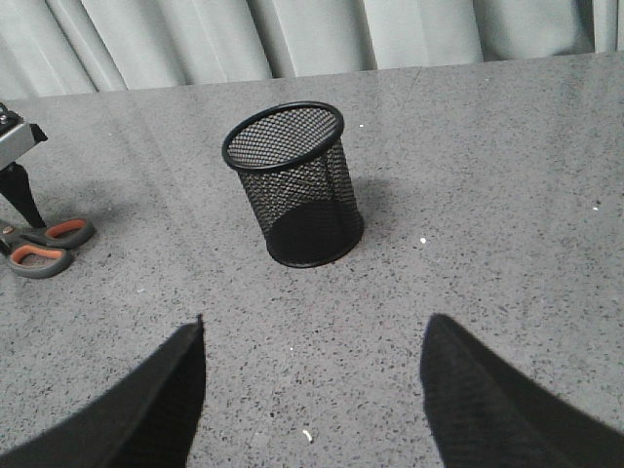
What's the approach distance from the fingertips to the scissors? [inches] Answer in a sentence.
The remaining forward travel before the fingers are even with the scissors is 12.4 inches.
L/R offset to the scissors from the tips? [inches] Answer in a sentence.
The lateral shift required before the jaws line up with the scissors is 10.1 inches left.
